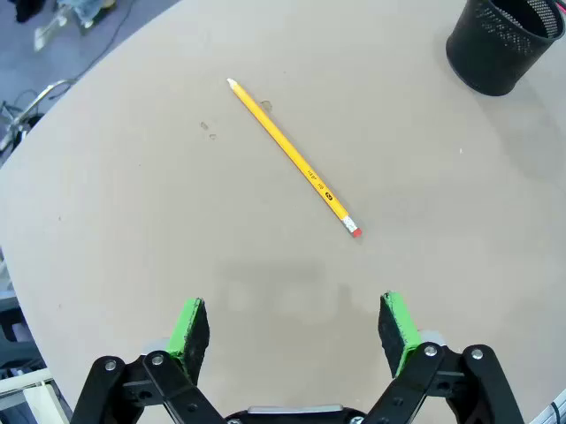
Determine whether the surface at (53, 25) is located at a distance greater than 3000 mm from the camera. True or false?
False.
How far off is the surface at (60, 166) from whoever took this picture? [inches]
Roughly 11.5 in.
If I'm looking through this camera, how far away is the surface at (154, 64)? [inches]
Roughly 11.4 in.
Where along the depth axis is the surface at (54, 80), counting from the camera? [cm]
Roughly 136.6 cm.
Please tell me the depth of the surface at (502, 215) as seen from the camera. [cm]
Roughly 22.5 cm.
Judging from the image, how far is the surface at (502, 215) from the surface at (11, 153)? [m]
Roughly 2.015 m.
